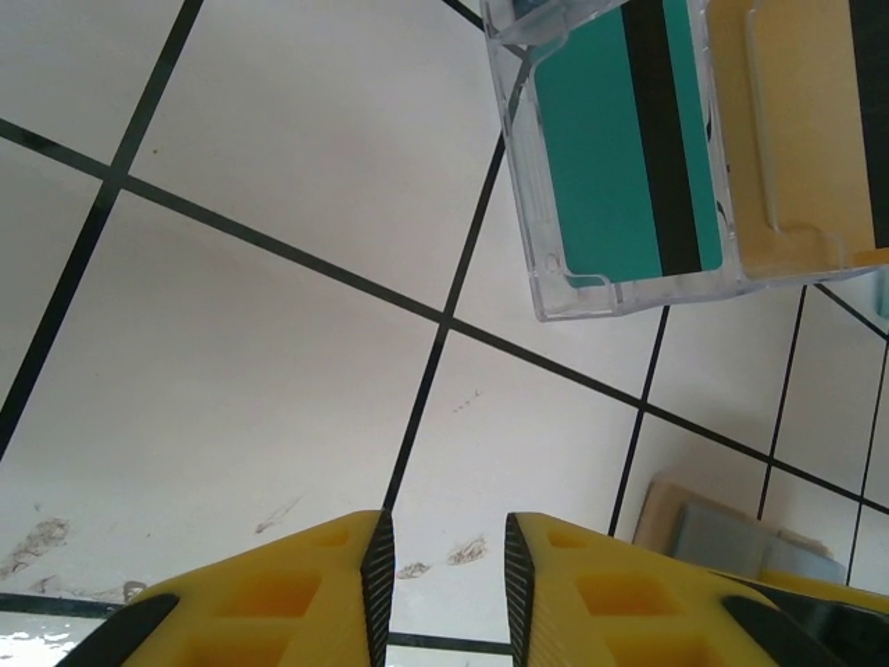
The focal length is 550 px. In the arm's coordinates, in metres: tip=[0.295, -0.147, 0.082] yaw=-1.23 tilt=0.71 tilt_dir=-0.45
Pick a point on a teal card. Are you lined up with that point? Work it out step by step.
Teal card: at (611, 139)
Going straight down, the gripper lands at: (311, 460)
Offset right in the picture: about 0.079 m
Offset up in the picture: about 0.095 m
Picture right, in the arm's axes = (cos(yaw), sin(yaw)) = (cos(-1.23), sin(-1.23)) = (0.334, -0.942)
Picture up, in the arm's axes = (-sin(yaw), cos(yaw)) = (0.942, 0.334)
Move = offset right * picture right + offset up * picture up = 0.079 * (0.334, -0.942) + 0.095 * (0.942, 0.334) = (0.116, -0.043) m
Goal = tip + move = (0.295, -0.147) + (0.116, -0.043) = (0.411, -0.190) m
Length of the move = sqrt(0.116^2 + (-0.043)^2) = 0.124 m
Lined up (within 0.02 m)? 0.124 >= 0.02, so no
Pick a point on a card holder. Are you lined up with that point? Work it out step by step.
Card holder: at (723, 535)
Going straight down, the gripper lands at: (311, 460)
Offset right in the picture: about 0.182 m
Offset up in the picture: about -0.051 m
Picture right, in the arm's axes = (cos(yaw), sin(yaw)) = (cos(-1.23), sin(-1.23)) = (0.334, -0.942)
Picture up, in the arm's axes = (-sin(yaw), cos(yaw)) = (0.942, 0.334)
Move = offset right * picture right + offset up * picture up = 0.182 * (0.334, -0.942) + (-0.051) * (0.942, 0.334) = (0.013, -0.188) m
Goal = tip + move = (0.295, -0.147) + (0.013, -0.188) = (0.308, -0.335) m
Length of the move = sqrt(0.013^2 + (-0.188)^2) = 0.188 m
Lined up (within 0.02 m)? 0.188 >= 0.02, so no
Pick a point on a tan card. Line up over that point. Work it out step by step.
Tan card: at (806, 125)
Going straight down, the gripper lands at: (311, 460)
Offset right in the picture: about 0.117 m
Offset up in the picture: about 0.096 m
Picture right, in the arm's axes = (cos(yaw), sin(yaw)) = (cos(-1.23), sin(-1.23)) = (0.334, -0.942)
Picture up, in the arm's axes = (-sin(yaw), cos(yaw)) = (0.942, 0.334)
Move = offset right * picture right + offset up * picture up = 0.117 * (0.334, -0.942) + 0.096 * (0.942, 0.334) = (0.130, -0.078) m
Goal = tip + move = (0.295, -0.147) + (0.130, -0.078) = (0.425, -0.225) m
Length of the move = sqrt(0.130^2 + (-0.078)^2) = 0.152 m
Already lined up (within 0.02 m)? 0.152 >= 0.02, so no
